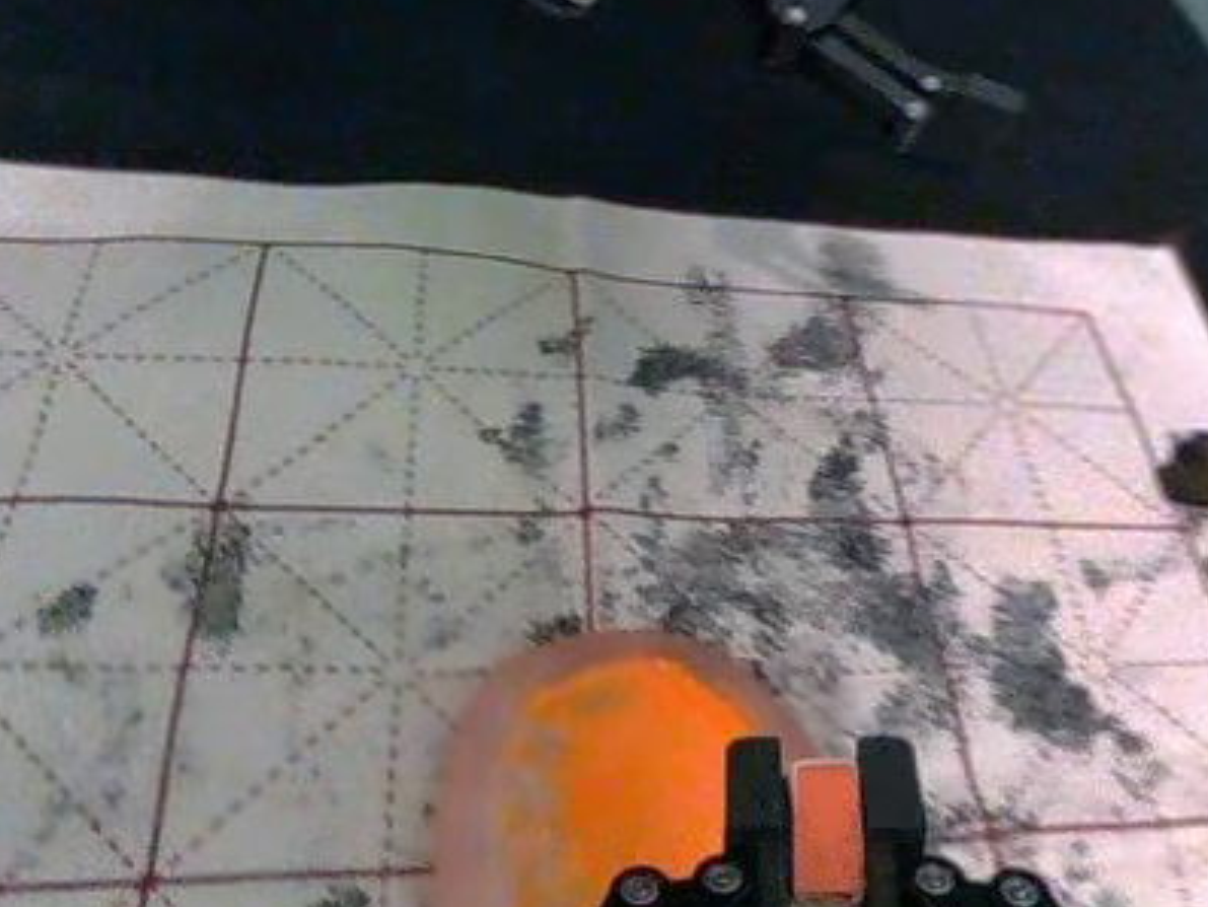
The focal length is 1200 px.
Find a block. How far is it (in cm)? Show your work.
Pixel: (829, 805)
Endpoints: (823, 758), (830, 898)
Size in the image = √((830 − 823)² + (898 − 758)²) = 140 px
Real size ≈ 1.7 cm
Depth = focal length × real size / size in the image = 1200 × 1.7 / 140 = 14.6 cm
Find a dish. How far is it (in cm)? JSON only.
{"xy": [482, 856], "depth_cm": 26.4}
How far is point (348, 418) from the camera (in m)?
0.348
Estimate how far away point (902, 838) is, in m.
0.152
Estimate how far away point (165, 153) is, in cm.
40.4
